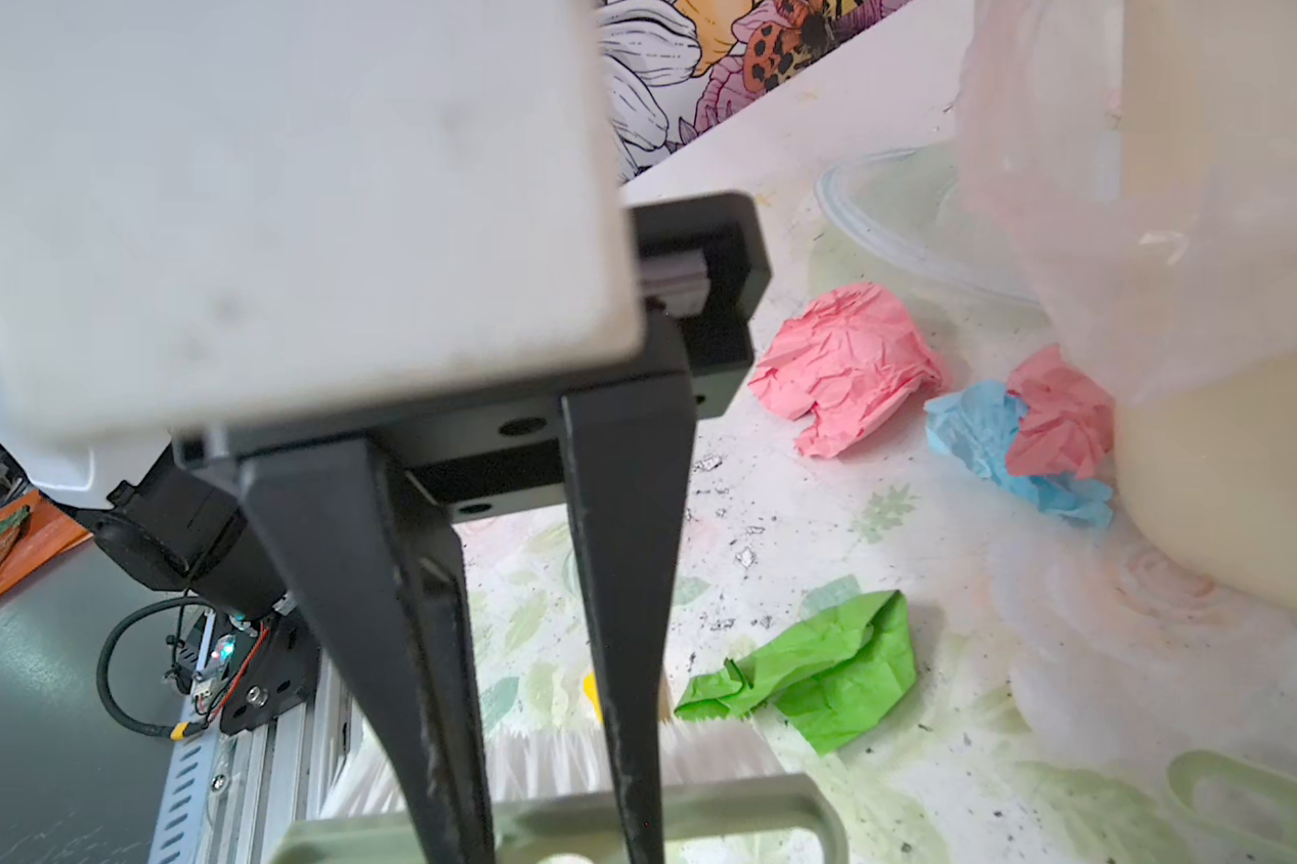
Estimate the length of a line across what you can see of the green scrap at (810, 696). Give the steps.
Physical span ≈ 5.1 cm
Edge pixels: (779, 636), (838, 747)
Apparent span = √((838 - 779)² + (747 - 636)²) = 126 px
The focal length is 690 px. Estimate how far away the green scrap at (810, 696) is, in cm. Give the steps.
Distance = focal length × physical span / apparent span = 690 × 5.1 / 126 = 27.9 cm
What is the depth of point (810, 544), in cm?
33.8
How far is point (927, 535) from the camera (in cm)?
31.3
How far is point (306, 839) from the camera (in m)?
0.131
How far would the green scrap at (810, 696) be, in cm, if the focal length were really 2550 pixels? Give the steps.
Distance = focal length × physical span / apparent span = 2550 × 5.1 / 126 = 103.2 cm
